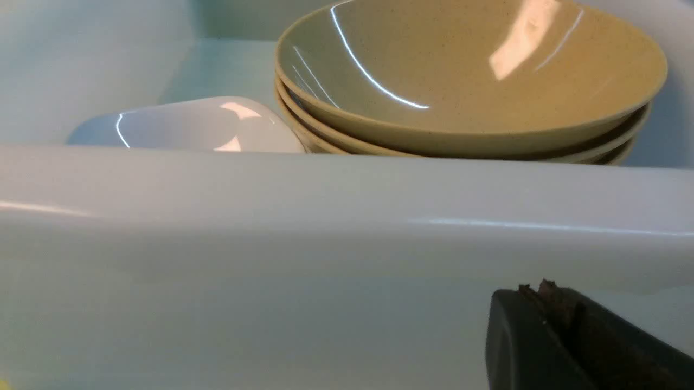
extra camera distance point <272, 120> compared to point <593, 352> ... 0.213 m
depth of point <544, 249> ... 0.151 m
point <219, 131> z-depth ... 0.309 m
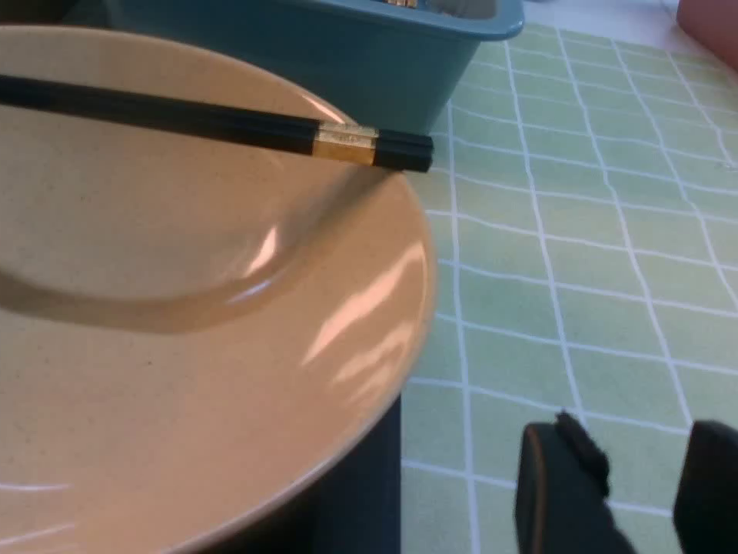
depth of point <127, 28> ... 0.352 m
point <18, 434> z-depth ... 0.226 m
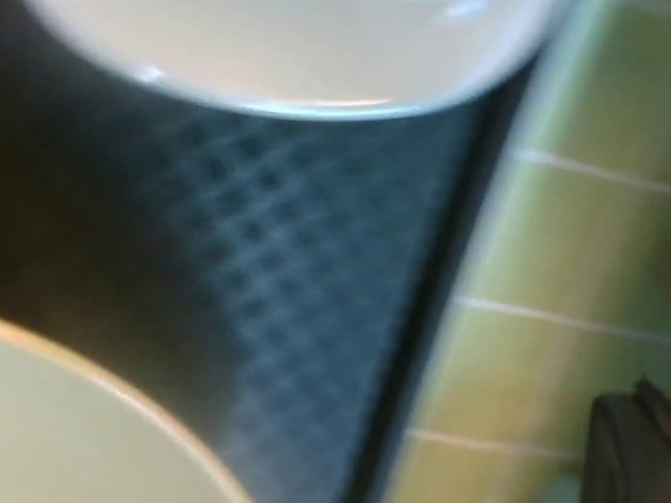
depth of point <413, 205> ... 0.239 m
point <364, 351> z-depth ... 0.254 m
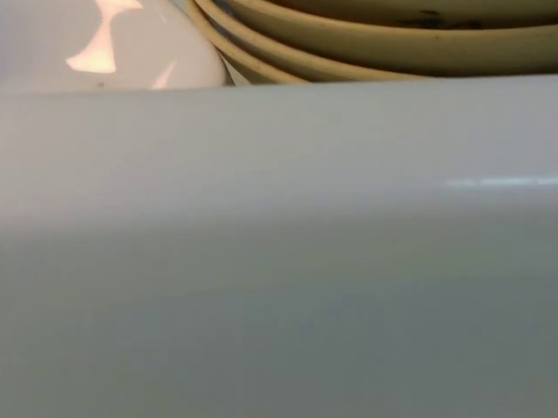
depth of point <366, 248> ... 0.141 m
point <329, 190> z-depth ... 0.135 m
